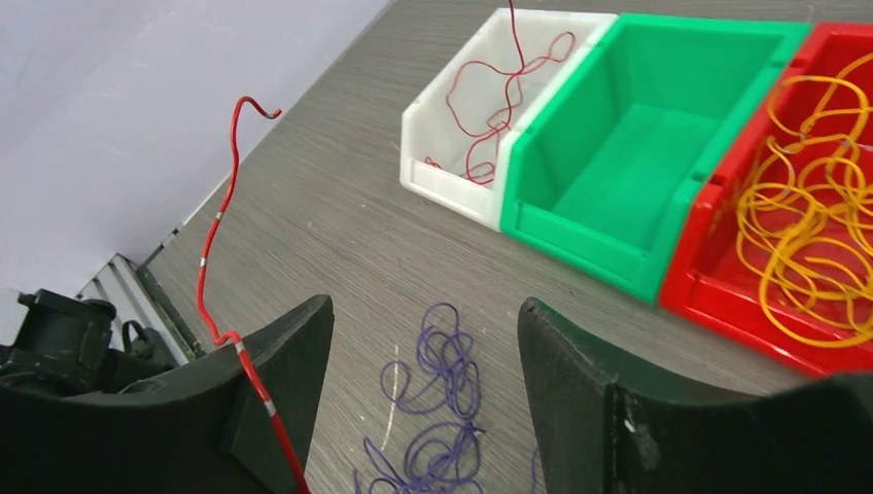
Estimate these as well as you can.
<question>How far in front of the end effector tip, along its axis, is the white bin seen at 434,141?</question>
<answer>About 10.1 inches.</answer>
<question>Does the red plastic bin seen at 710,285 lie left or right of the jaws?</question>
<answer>I'd say right.</answer>
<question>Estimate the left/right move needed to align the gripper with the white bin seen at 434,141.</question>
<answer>Estimate: 0.3 inches to the right.</answer>
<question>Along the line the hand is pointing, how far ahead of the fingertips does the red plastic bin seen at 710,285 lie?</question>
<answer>2.1 inches or so.</answer>
